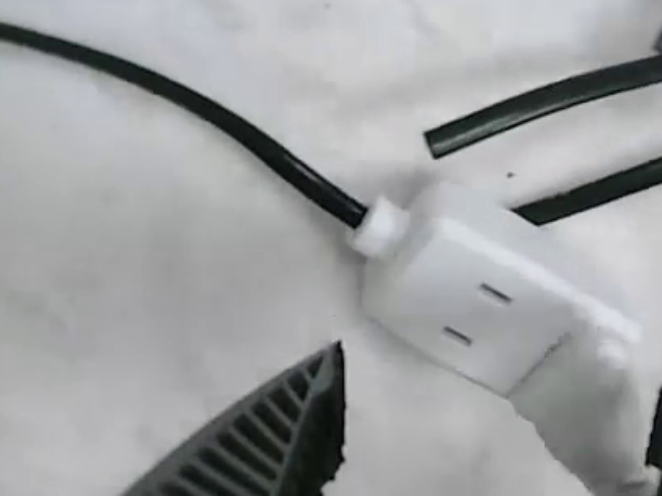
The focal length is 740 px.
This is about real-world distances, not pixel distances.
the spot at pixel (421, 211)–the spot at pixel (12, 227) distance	3 in
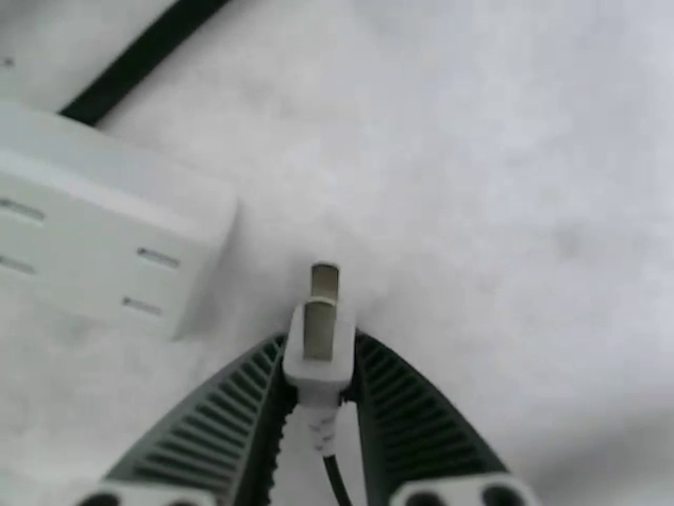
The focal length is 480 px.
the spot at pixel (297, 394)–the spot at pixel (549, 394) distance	4 in
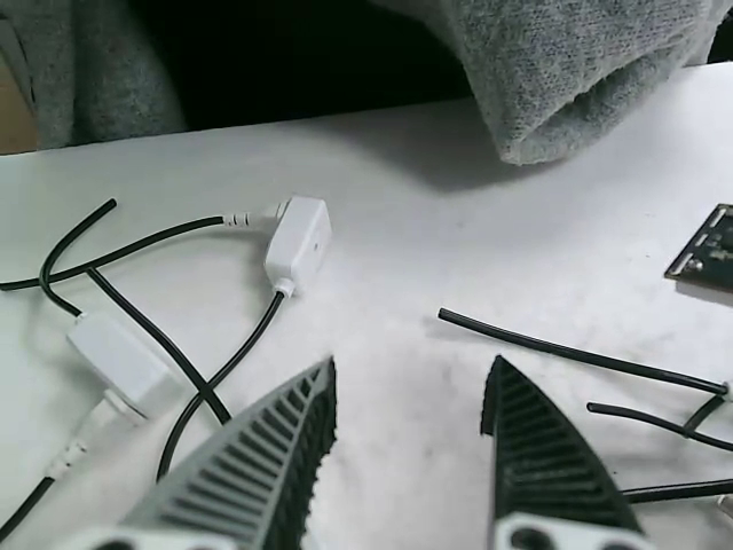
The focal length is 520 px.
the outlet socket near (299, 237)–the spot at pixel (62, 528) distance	6 in
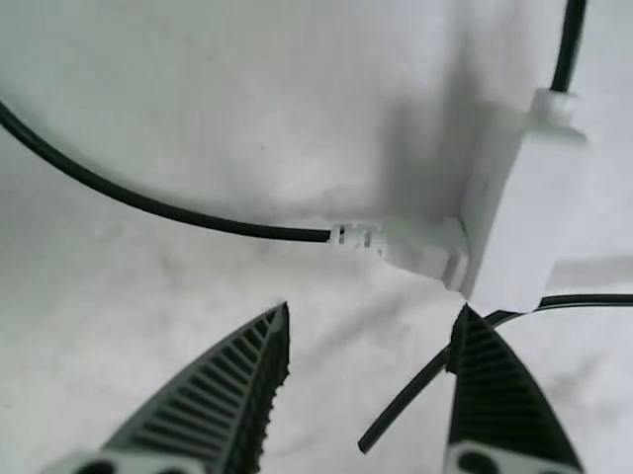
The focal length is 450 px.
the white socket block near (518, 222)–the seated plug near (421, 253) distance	1 in
